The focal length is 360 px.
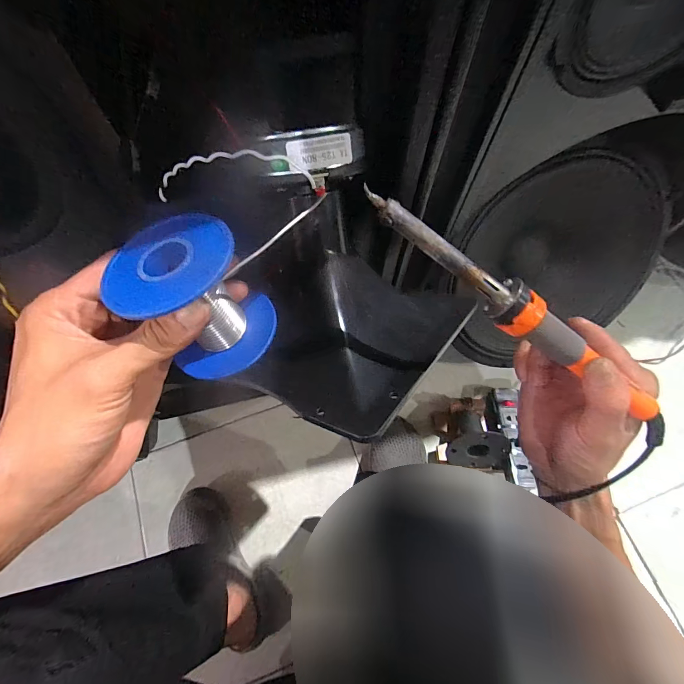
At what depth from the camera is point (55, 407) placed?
0.156m

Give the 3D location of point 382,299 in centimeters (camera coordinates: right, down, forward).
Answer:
(3.2, -3.4, 28.5)

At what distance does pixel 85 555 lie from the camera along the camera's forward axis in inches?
23.49

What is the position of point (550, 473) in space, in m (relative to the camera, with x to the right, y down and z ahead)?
(0.157, 0.099, 0.271)

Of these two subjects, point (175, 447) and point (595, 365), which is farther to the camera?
point (175, 447)

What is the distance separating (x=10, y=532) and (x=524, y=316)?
0.894 feet

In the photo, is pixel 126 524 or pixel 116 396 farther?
pixel 126 524

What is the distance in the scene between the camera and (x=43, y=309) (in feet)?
0.555

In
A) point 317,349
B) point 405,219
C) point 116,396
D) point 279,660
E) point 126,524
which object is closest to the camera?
point 116,396

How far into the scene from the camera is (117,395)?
6.46 inches

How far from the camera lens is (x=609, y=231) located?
1.844ft

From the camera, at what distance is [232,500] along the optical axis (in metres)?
0.650

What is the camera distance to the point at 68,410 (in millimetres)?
157

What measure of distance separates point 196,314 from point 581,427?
0.233m

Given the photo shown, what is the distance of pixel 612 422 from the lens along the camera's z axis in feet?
0.685

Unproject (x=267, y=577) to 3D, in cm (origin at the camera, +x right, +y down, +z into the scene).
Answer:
(-12.5, 39.6, 60.7)

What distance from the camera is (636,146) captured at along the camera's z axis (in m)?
0.483

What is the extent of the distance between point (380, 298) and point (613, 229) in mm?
496

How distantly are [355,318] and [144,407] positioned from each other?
0.476 ft

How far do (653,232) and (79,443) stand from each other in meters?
0.733

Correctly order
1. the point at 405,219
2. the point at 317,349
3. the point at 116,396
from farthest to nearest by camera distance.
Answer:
the point at 317,349, the point at 405,219, the point at 116,396

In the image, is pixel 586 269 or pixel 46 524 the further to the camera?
pixel 586 269

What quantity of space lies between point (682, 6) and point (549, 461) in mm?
348
